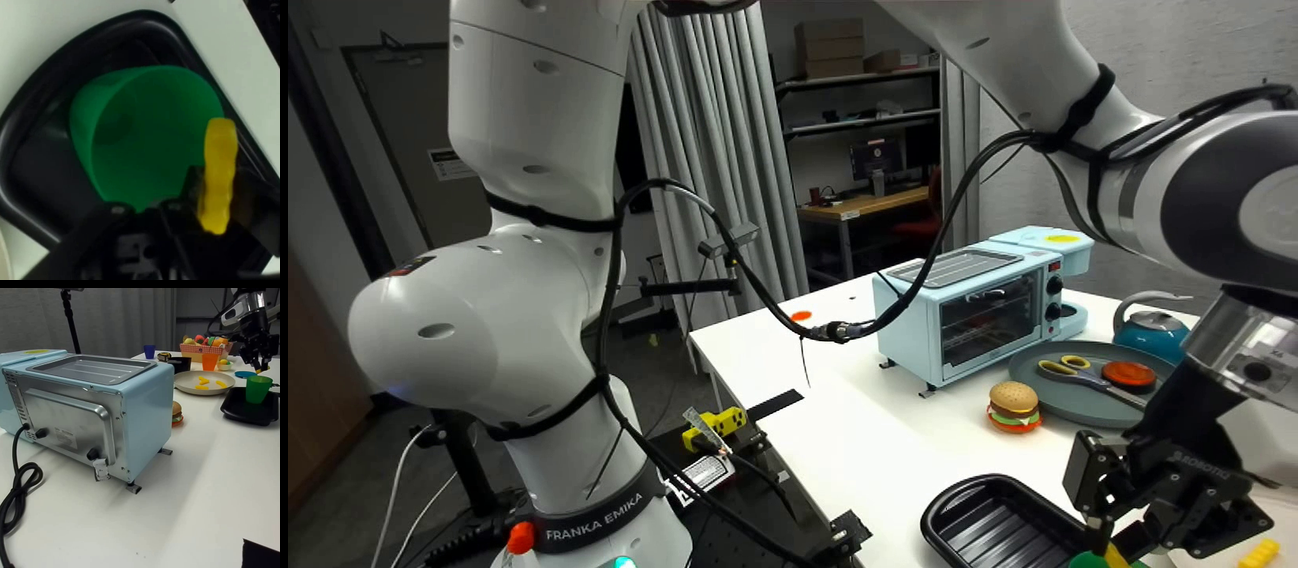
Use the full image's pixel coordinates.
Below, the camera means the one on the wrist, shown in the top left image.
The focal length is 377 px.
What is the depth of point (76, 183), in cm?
25.6
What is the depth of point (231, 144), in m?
0.15
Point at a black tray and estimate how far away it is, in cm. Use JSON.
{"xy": [34, 166], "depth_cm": 24.1}
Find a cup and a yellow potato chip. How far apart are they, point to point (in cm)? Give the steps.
Cup: pixel (150, 135), depth ≈ 25.3 cm
Yellow potato chip: pixel (220, 152), depth ≈ 15.1 cm
Gap in the image plane ≈ 2.8 cm
Depth gap = 25.3 - 15.1 = 10.2 cm
Total distance = √(gap in the image plane² + depth gap²) = √(2.8² + 10.2²) = 10.6 cm
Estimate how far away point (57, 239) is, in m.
0.23
